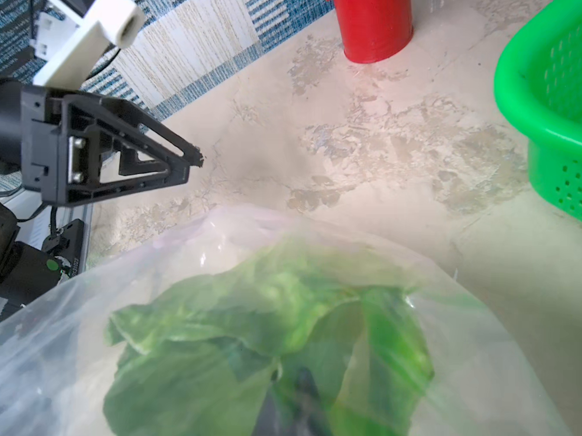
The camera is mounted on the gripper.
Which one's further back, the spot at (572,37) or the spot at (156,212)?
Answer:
the spot at (156,212)
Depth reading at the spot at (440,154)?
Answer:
roughly 285 mm
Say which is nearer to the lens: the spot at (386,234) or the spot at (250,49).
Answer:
the spot at (386,234)
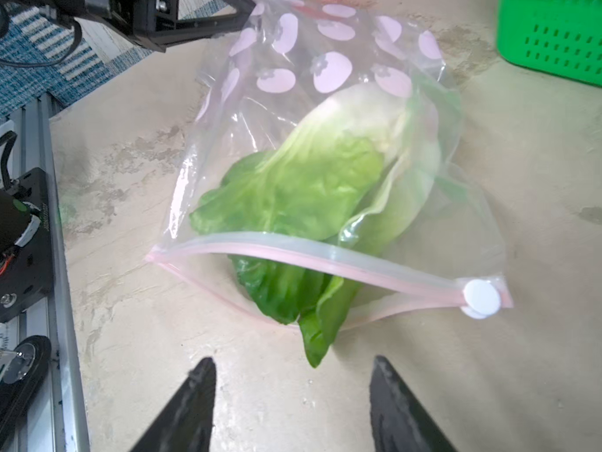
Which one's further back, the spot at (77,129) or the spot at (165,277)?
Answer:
the spot at (77,129)
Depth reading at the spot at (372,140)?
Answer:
roughly 162 mm
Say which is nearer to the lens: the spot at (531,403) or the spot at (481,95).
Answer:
the spot at (531,403)
